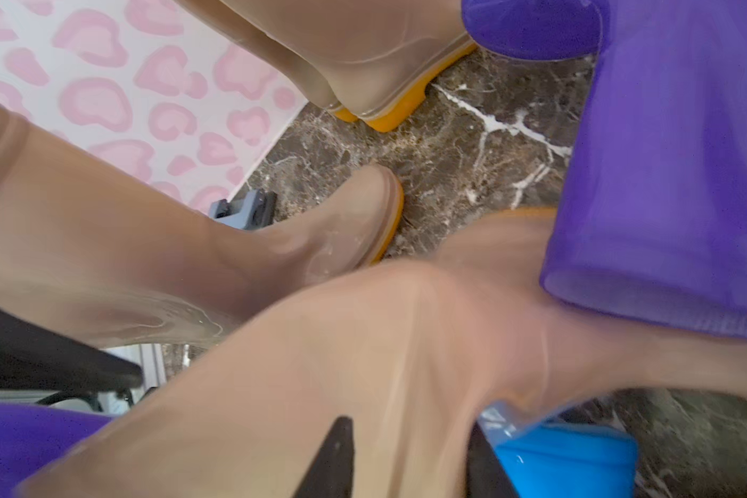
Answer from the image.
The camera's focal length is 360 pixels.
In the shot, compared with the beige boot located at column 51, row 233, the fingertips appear lower.
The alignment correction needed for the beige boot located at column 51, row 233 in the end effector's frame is 191 mm to the left and 1 mm up.
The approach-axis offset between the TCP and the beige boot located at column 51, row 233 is 109 mm.
